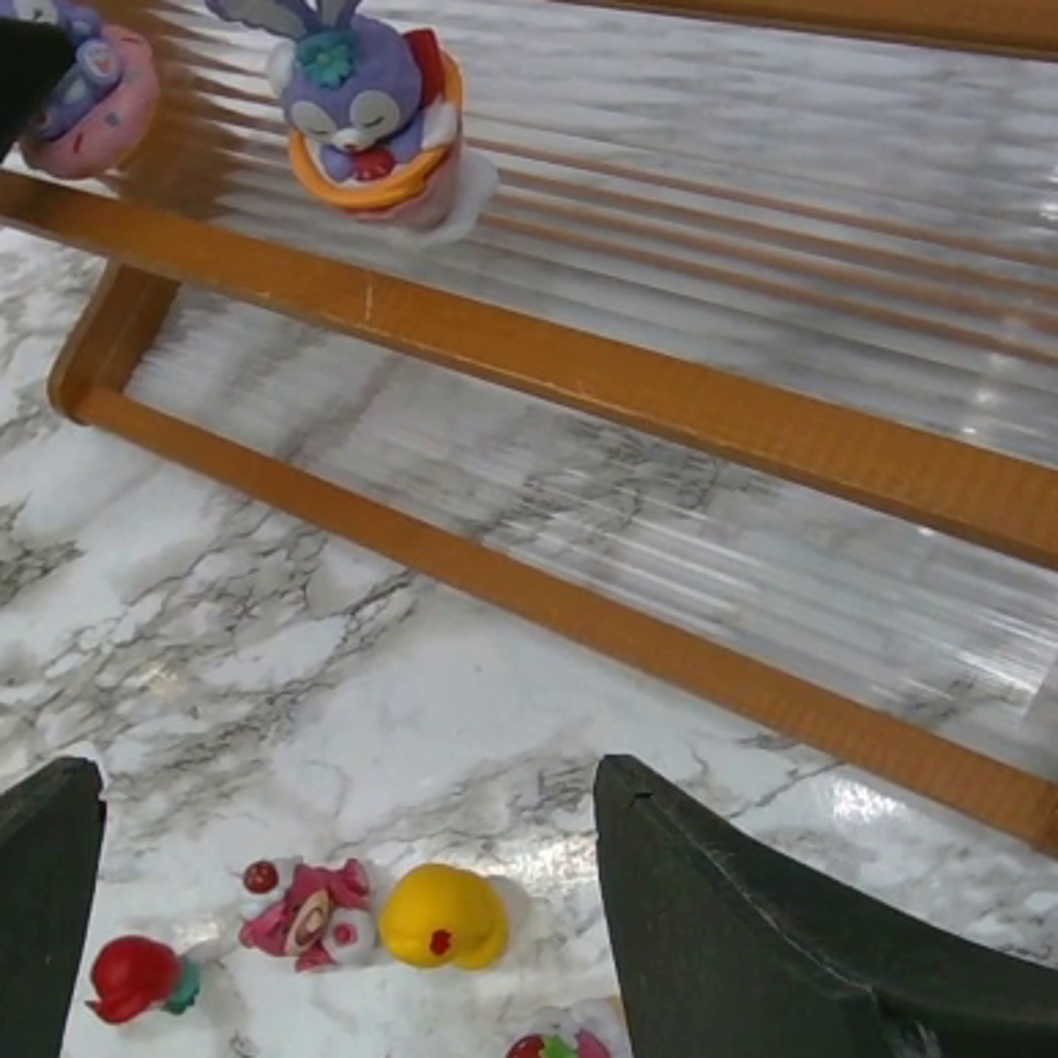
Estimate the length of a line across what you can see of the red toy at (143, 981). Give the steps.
Physical size: about 2.8 cm
Endpoints: (143, 939), (143, 1010)
Apparent size = 1010 - 939 = 71 px
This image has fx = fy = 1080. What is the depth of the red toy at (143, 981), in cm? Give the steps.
Depth = focal length * physical size / apparent size = 1080 * 2.8 / 71 = 42.6 cm
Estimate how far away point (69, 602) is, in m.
0.560
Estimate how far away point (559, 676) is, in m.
0.442
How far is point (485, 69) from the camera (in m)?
0.539
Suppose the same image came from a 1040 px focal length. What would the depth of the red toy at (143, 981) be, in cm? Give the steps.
Depth = focal length * physical size / apparent size = 1040 * 2.8 / 71 = 41.0 cm
